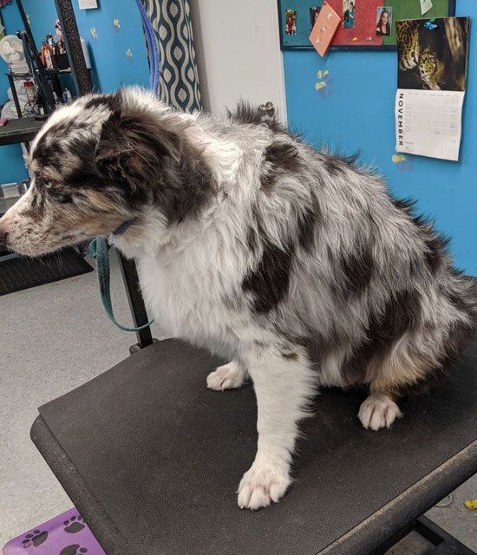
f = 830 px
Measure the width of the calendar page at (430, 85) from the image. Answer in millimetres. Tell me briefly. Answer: In reality, the calendar page at (430, 85) is 278mm wide.
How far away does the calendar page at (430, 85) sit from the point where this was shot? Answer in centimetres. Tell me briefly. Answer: The camera is separated from the calendar page at (430, 85) by 351.4cm.
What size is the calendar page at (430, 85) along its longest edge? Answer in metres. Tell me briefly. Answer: Physically, the calendar page at (430, 85) is about 0.570m in length.
